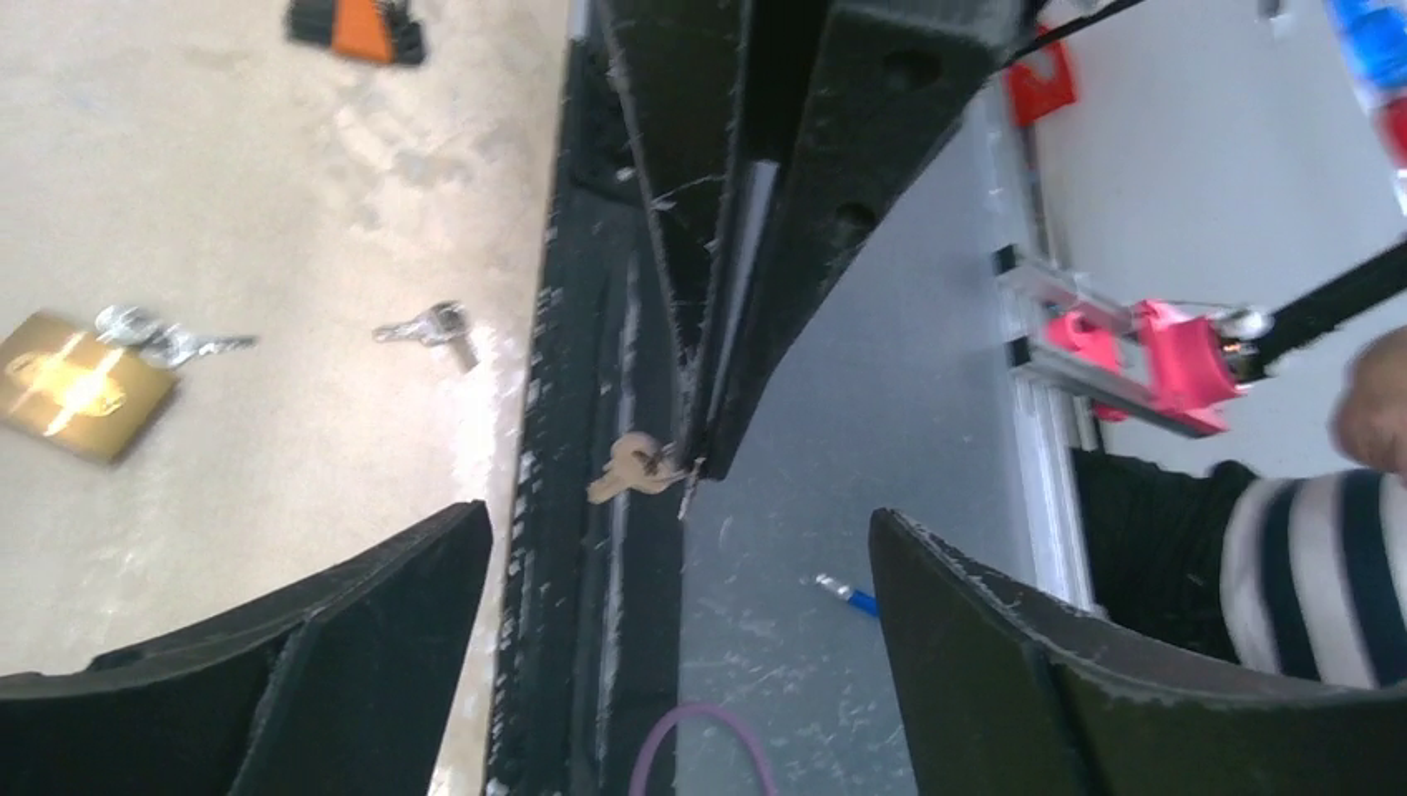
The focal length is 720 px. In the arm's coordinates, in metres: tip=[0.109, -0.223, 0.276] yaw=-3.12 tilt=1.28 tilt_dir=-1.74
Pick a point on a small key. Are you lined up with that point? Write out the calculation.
Small key: at (642, 471)
Where the gripper would land if it went straight down: (405, 619)
Offset right in the image ~ 0.017 m
Offset up in the image ~ 0.026 m
Image right, in the arm's axes = (cos(yaw), sin(yaw)) = (cos(-3.12), sin(-3.12)) = (-1.000, -0.022)
Image up, in the arm's axes = (-sin(yaw), cos(yaw)) = (0.022, -1.000)
Move = offset right * image right + offset up * image up = 0.017 * (-1.000, -0.022) + 0.026 * (0.022, -1.000) = (-0.016, -0.026) m
New position = tip + move = (0.109, -0.223) + (-0.016, -0.026) = (0.093, -0.249) m
Length of the move = sqrt((-0.016)**2 + (-0.026)**2) = 0.031 m
Lined up (within 0.02 m)? 0.031 >= 0.02, so no
